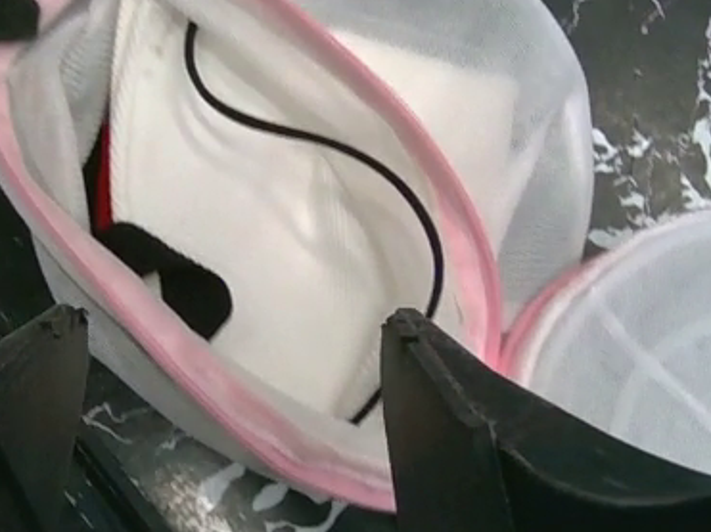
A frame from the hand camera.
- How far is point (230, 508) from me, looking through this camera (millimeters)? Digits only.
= 295
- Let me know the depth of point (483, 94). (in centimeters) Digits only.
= 26.9
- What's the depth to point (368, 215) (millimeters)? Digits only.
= 262
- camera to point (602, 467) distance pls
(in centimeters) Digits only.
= 7.6
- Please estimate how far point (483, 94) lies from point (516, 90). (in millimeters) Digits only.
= 10
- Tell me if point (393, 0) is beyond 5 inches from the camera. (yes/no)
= Yes.
